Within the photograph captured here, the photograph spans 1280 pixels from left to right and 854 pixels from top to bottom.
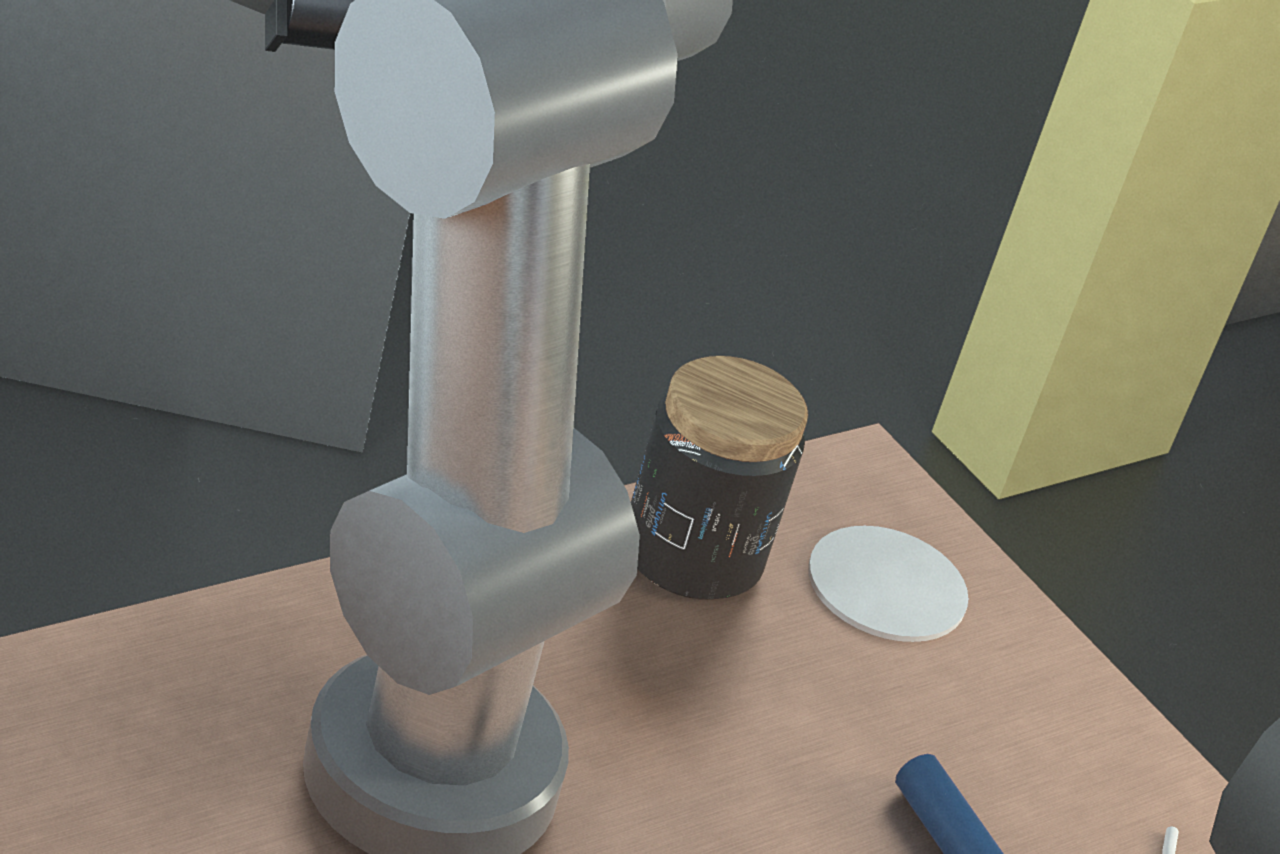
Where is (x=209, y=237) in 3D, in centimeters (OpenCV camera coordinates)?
(-38.8, -17.1, 230.3)

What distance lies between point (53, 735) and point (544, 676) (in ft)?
0.827

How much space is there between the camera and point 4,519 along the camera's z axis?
2262mm

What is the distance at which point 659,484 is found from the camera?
1.351 meters

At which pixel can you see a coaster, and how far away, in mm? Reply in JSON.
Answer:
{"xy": [888, 583], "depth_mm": 1426}

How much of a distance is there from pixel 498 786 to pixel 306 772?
93 millimetres

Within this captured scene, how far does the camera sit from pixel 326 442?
2435 millimetres

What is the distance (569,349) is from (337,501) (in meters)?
1.327

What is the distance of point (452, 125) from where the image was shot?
99.1cm

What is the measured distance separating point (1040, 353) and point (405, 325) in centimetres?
64.5

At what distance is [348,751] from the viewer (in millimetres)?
1191

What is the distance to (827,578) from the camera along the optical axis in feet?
4.651

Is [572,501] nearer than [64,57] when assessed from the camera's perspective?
Yes

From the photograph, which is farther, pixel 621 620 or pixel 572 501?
pixel 621 620

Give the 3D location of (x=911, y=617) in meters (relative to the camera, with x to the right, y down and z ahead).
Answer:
(0.150, 0.105, 1.407)

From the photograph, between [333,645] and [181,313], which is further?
[181,313]

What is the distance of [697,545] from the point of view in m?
1.356

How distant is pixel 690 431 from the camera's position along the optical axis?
1.325 m
